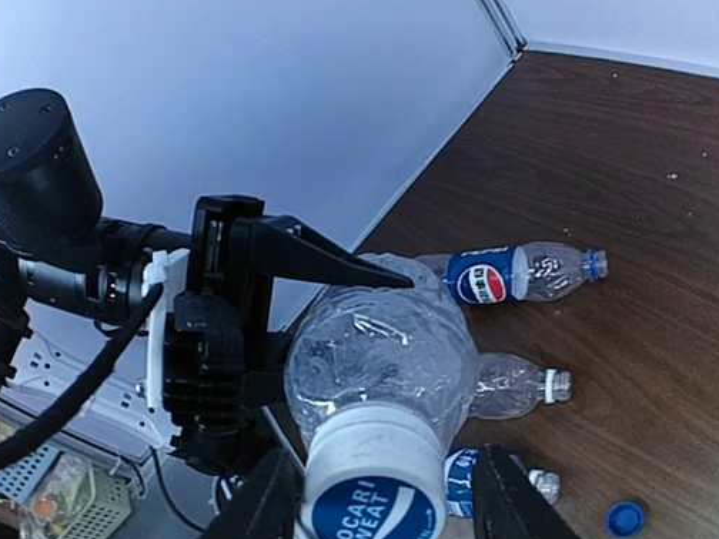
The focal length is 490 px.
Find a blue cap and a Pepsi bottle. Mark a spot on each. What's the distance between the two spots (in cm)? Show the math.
Blue cap: at (628, 515), depth ≈ 30.4 cm
Pepsi bottle: at (538, 271), depth ≈ 46.7 cm
Offset across the image ≈ 19.2 cm
Depth offset = 46.7 - 30.4 = 16.3 cm
Straight-line distance = sqrt(offset across the image^2 + depth offset^2) = sqrt(19.2^2 + 16.3^2) = 25.2 cm
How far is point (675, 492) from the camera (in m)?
0.295
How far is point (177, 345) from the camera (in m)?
0.140
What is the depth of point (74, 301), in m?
0.213
